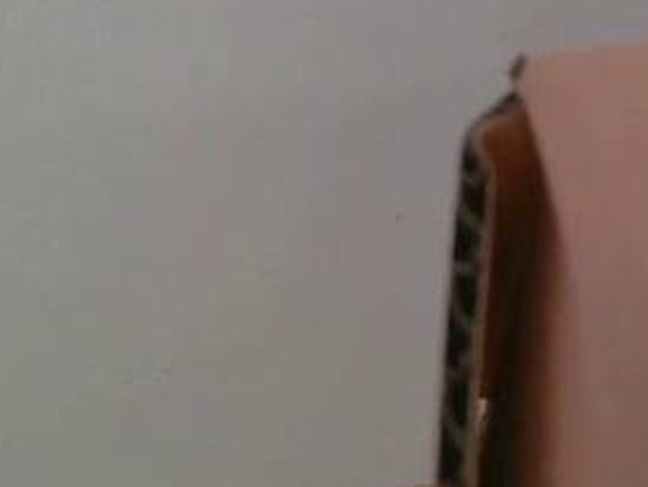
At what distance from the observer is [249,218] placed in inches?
9.79

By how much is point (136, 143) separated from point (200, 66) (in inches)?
1.16

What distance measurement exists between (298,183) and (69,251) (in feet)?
0.200

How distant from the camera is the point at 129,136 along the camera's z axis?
257mm

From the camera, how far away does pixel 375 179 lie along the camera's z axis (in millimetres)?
255

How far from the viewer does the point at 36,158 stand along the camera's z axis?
0.253m

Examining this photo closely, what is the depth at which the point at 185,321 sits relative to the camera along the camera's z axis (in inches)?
9.35

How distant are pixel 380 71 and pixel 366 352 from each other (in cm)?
8.5

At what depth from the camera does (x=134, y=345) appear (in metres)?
0.235

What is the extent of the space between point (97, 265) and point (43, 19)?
0.256 ft

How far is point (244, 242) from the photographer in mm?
246

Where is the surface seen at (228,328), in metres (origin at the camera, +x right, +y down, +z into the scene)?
(-0.023, 0.021, 0.237)

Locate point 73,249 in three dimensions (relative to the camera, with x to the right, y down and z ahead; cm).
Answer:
(-6.3, 0.1, 24.4)

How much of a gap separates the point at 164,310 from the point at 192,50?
0.256ft

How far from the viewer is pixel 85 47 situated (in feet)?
0.876

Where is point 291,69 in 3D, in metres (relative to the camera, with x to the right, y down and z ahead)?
(-0.009, -0.051, 0.267)

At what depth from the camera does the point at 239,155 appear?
25.6cm

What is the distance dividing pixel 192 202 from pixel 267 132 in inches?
1.14
